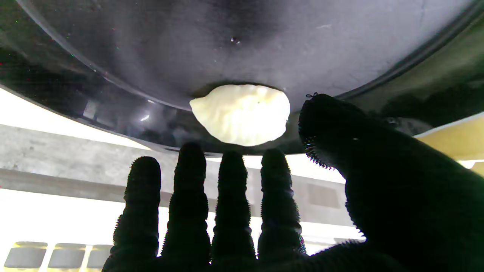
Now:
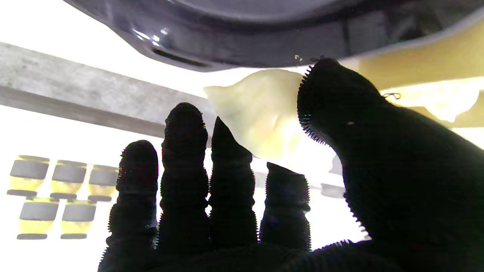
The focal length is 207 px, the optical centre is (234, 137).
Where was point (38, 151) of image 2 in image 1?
[36, 237]
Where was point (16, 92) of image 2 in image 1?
[21, 174]
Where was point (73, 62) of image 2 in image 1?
[79, 138]
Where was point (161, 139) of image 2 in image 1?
[164, 207]
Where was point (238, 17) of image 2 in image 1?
hidden
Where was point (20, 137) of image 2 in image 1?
[19, 221]
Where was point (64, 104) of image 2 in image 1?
[67, 181]
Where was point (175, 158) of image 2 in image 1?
moved
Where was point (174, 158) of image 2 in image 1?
moved
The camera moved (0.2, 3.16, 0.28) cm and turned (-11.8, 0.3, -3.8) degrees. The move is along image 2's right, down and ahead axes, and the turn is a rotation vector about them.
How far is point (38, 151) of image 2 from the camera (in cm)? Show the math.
Same point in image 1: (36, 237)
Lens distortion: small
With the camera's turn undone = (36, 237) rotated by (11.8, -0.3, 3.8) degrees = (43, 177)
Parallax in y = 177 - 151 = 26 px
Pixels from centre = 177 - 137 = 40 px
Depth = (focal length × move down - pixels from centre × move ahead) / parallax = (207 × 3.16 - 40 × 0.28) / 26 = (654.12 - 11.2) / 26 = 642.92 / 26 = 24.7 cm
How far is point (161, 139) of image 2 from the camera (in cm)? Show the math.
Same point in image 1: (164, 207)
Lens distortion: small
With the camera's turn undone = (164, 207) rotated by (11.8, -0.3, 3.8) degrees = (163, 158)
Parallax in y = 158 - 139 = 19 px
Pixels from centre = 158 - 137 = 21 px
Depth = (focal length × move down - pixels from centre × move ahead) / parallax = (207 × 3.16 - 21 × 0.28) / 19 = (654.12 - 5.88) / 19 = 648.24 / 19 = 34.1 cm
